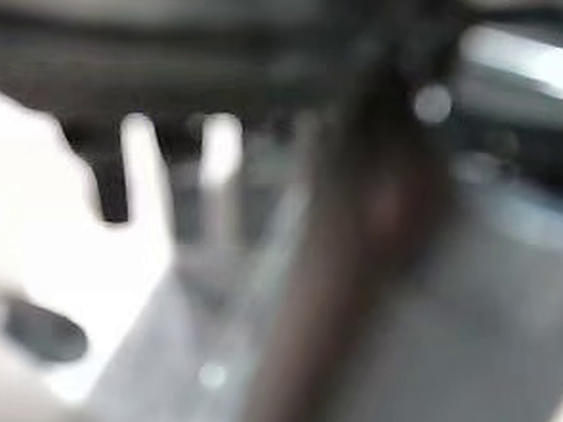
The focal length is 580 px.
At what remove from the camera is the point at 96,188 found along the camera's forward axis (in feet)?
0.457

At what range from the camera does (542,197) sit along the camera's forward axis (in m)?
0.049

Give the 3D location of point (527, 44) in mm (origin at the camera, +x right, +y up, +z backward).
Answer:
(21, 14, -54)

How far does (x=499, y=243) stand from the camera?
0.157 ft

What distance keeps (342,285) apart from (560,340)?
0.066 feet

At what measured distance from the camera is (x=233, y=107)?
0.072 metres

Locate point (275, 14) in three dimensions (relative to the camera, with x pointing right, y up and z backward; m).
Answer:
(-0.001, 0.016, -0.052)

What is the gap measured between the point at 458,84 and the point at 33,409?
0.072 metres

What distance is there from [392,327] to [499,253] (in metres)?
0.012

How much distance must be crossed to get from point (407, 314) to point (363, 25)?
26mm

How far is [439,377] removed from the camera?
5.5cm

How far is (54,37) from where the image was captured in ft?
0.181

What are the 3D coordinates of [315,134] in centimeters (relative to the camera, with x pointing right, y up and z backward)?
(0.4, 0.9, -7.0)

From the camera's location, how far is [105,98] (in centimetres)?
7.2

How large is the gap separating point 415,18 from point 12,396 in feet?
0.238

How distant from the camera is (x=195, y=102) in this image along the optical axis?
0.071 m

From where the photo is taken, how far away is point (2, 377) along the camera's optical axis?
8.7 centimetres
